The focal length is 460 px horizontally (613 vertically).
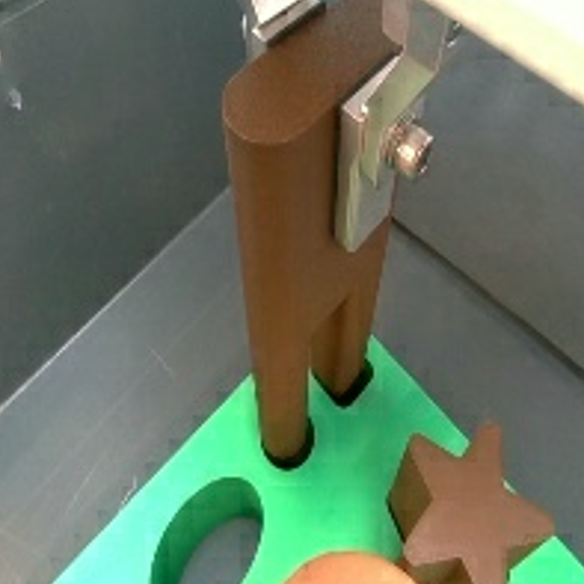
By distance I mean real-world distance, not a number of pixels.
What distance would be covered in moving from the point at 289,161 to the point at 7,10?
21.8 cm

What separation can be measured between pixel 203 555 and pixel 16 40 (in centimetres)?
22.8

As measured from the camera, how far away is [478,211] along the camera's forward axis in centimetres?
31.8

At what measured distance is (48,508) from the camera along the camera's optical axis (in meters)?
0.266

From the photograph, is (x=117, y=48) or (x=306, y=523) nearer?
(x=306, y=523)

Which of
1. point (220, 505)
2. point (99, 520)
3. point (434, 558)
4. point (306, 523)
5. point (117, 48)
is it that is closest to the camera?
point (434, 558)

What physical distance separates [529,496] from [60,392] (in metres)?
0.288

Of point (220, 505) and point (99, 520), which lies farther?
point (99, 520)

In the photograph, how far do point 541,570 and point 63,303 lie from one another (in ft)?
0.956

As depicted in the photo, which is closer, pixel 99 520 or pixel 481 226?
pixel 99 520

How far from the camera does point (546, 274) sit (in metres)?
0.297

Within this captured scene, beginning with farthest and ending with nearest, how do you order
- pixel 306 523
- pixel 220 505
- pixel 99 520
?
1. pixel 99 520
2. pixel 220 505
3. pixel 306 523

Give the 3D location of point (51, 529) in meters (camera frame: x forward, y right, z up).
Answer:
(0.261, -0.133, -0.099)

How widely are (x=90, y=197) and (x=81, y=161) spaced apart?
1.9cm

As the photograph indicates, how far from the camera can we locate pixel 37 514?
0.868 ft

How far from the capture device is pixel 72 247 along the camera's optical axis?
0.300 m

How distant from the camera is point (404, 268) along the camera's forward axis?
0.336 metres

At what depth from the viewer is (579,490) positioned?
10.36 inches

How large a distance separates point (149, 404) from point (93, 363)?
0.047 meters

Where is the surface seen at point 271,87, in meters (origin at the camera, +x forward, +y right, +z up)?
(0.113, -0.005, 0.038)

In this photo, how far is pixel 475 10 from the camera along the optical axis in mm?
69

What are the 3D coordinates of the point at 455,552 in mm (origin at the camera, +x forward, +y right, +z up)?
(157, 56, -67)

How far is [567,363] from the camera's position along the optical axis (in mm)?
297
